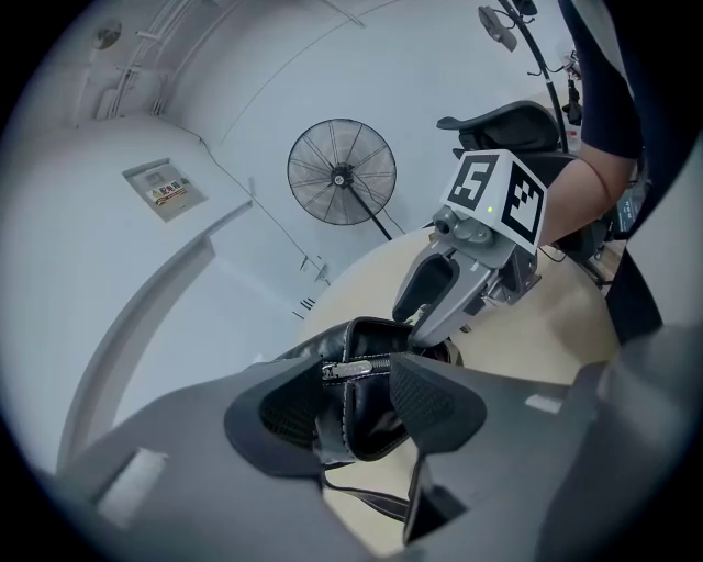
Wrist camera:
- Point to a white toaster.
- Not visible
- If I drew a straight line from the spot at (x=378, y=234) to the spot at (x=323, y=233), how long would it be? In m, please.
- 0.53 meters
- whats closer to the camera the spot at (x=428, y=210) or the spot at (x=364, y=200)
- The spot at (x=364, y=200)
